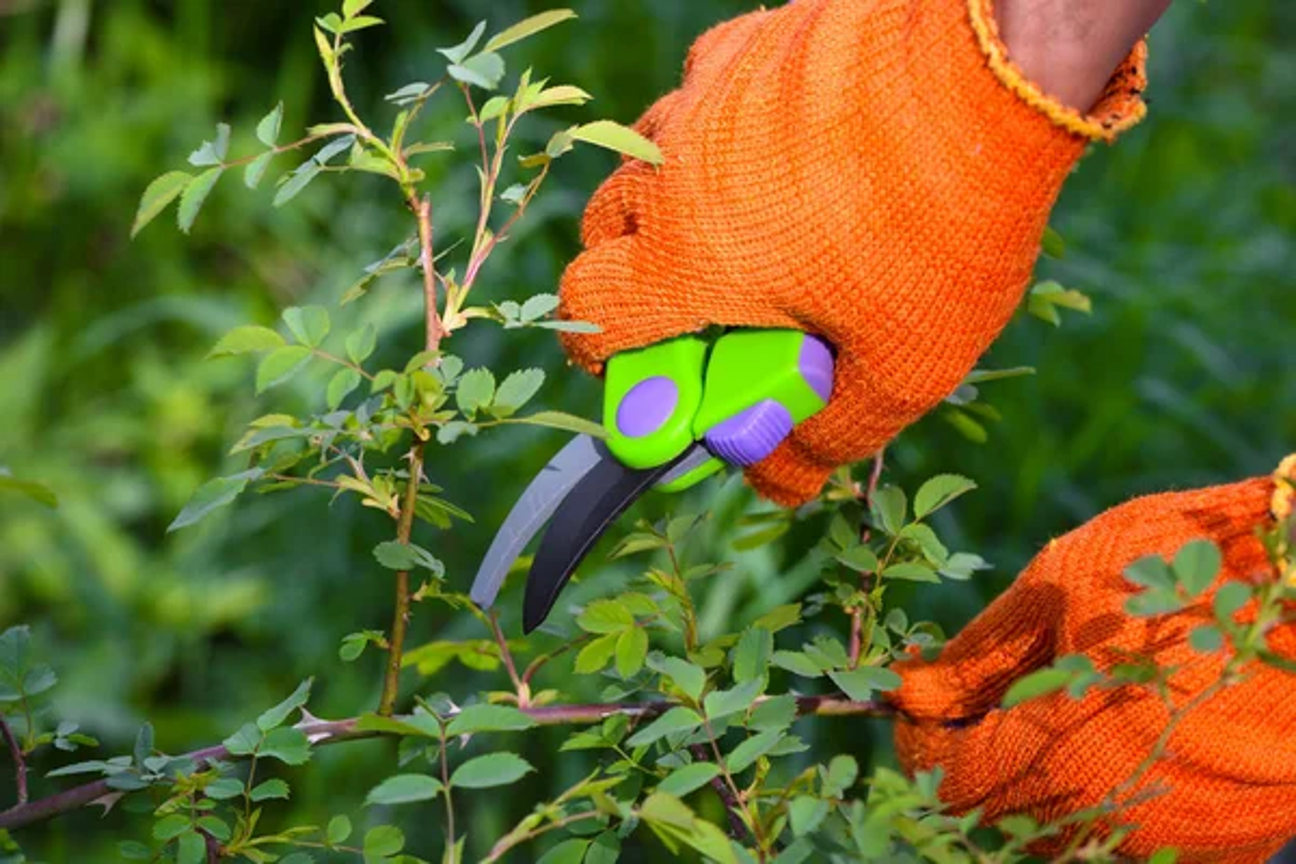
the blade cutting edge located at 590,523 len: 7cm
the thin woody stem located at 402,588 depth: 71cm
camera-to-blade cutting edge located at 590,523 distance: 77cm
